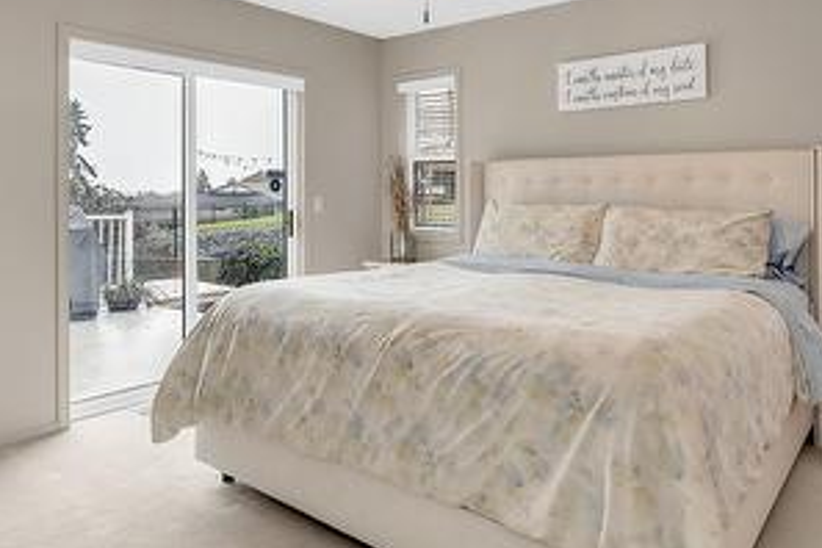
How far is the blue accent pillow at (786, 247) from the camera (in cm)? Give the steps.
Edges: (792, 220), (784, 281)
True size ≈ 30.3 cm
Apparent size = √((792 - 784)² + (281 - 220)²) = 62 px
Focal length ≈ 640 px
Distance from the camera = focal length × true size / apparent size = 640 × 30.3 / 62 = 312.8 cm
